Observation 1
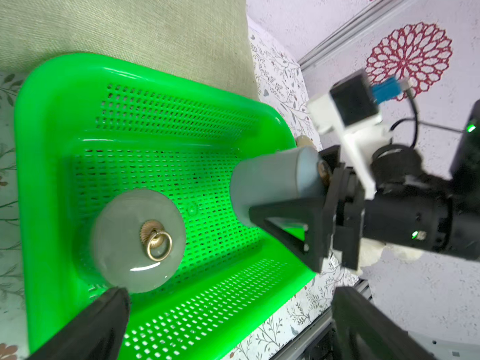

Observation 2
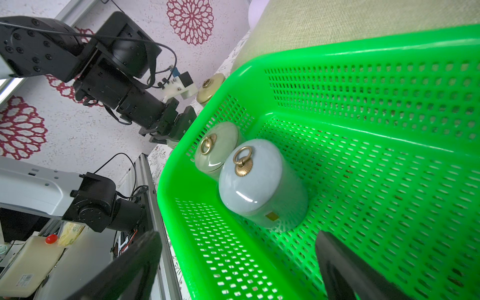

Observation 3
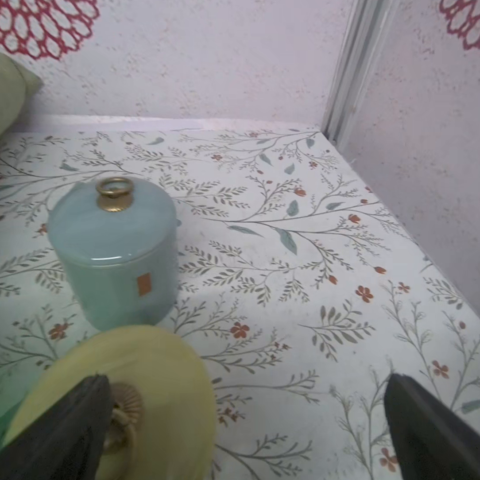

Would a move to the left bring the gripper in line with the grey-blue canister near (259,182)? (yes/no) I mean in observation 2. no
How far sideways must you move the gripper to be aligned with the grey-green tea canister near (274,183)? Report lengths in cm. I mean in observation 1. Probably 3.6 centimeters to the right.
